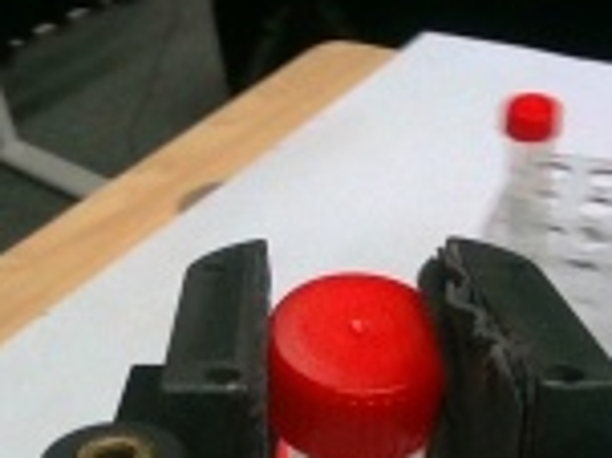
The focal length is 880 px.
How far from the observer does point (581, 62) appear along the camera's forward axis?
0.647 m

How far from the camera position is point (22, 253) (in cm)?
55.8

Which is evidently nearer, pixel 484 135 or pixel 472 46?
pixel 484 135

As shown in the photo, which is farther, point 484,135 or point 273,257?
point 484,135

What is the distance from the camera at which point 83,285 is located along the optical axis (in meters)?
0.489

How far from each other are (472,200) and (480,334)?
447 mm

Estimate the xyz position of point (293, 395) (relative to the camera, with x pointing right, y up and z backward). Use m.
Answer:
(-0.001, -0.017, -0.087)

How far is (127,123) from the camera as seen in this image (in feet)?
6.543

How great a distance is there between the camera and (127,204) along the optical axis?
594 mm

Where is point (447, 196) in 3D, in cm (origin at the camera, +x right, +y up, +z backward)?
(8.3, 1.8, -52.7)

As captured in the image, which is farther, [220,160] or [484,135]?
[220,160]

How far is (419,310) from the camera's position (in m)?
0.095

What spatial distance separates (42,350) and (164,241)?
0.340ft

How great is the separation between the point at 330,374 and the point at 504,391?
1.9cm

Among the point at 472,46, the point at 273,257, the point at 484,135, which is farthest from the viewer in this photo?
the point at 472,46

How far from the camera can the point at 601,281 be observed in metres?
0.357

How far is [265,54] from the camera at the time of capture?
1683mm

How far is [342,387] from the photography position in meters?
0.086

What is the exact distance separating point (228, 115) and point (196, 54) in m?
1.643

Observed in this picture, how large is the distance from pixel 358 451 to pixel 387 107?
547mm

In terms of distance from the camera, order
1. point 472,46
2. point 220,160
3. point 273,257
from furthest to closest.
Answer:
point 472,46 → point 220,160 → point 273,257

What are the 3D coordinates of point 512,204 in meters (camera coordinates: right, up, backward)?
(0.084, 0.009, -0.363)
